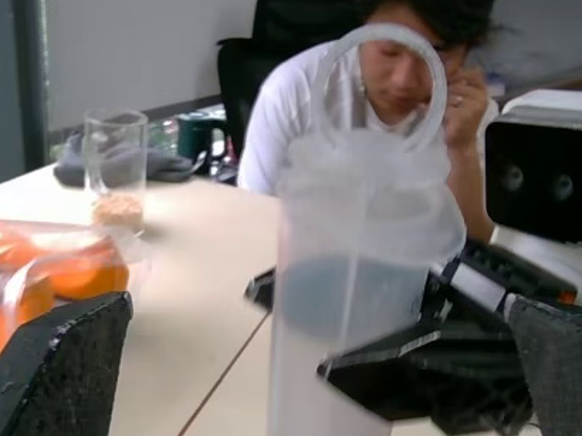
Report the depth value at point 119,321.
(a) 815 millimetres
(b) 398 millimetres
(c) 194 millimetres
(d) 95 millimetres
d
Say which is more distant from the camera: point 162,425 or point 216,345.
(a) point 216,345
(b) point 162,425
a
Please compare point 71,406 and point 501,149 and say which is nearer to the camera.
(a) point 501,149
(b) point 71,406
b
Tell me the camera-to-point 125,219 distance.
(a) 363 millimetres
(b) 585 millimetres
b
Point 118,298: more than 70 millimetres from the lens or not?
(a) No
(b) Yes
b
